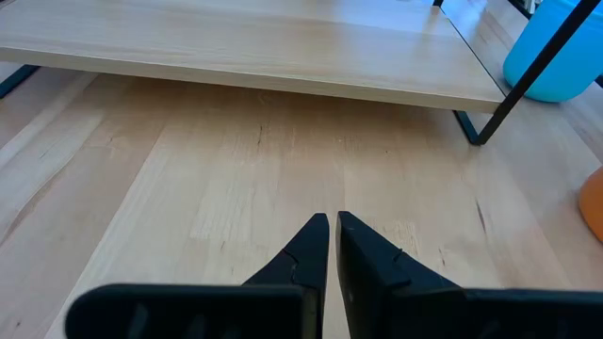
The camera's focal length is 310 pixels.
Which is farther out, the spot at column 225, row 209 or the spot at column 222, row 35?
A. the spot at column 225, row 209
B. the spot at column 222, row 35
B

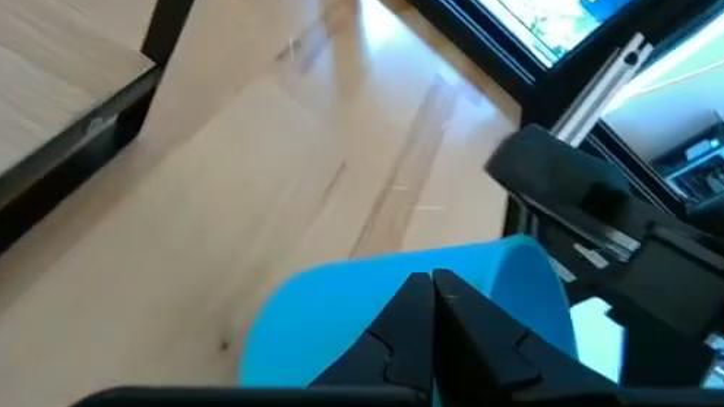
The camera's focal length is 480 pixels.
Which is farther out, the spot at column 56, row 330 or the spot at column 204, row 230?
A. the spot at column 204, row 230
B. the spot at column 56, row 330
A

